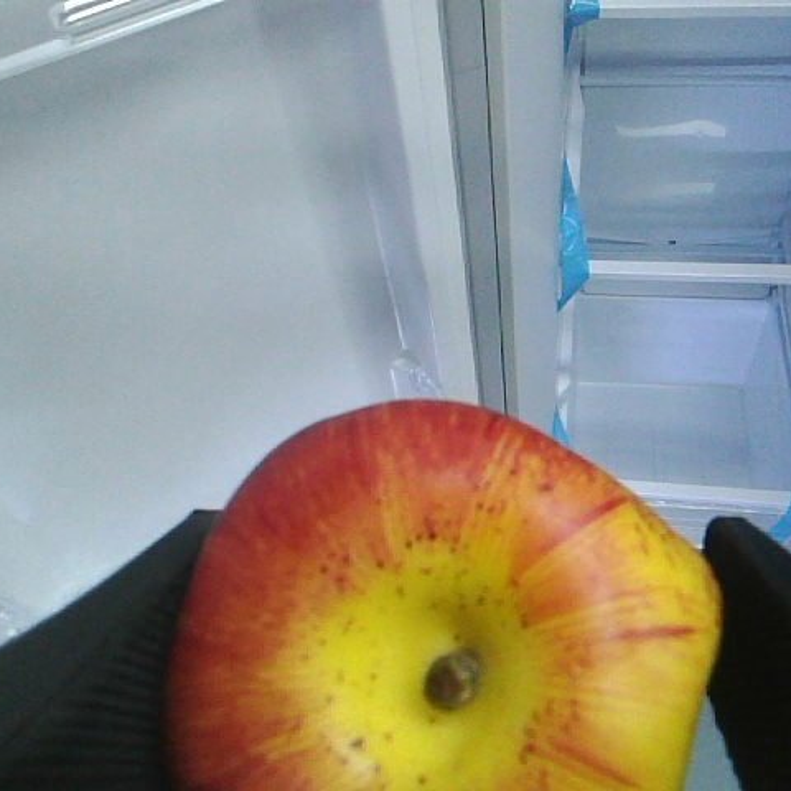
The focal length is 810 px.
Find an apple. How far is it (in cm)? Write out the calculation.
Pixel: (432, 602)
Edge pixels: (188, 595), (719, 595)
Apparent span = 719 − 188 = 531 px
Physical span ≈ 6.2 cm
Distance from the camera = focal length × physical span ÷ apparent span = 810 × 6.2 ÷ 531 = 9.5 cm
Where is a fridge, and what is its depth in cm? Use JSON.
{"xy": [689, 234], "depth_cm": 116.5}
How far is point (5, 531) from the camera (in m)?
0.42
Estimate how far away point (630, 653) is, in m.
0.09
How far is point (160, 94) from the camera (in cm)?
32.2
